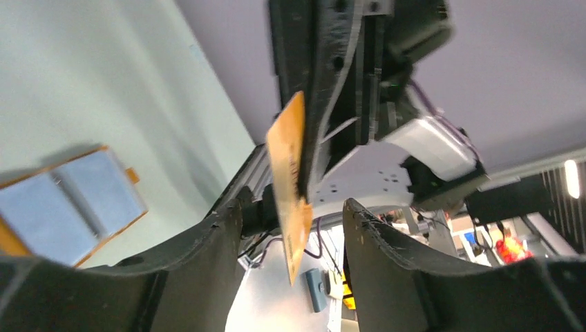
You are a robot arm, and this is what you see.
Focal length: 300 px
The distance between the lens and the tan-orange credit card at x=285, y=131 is 13.6 cm.
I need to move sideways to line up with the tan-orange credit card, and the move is 0.3 cm to the left.
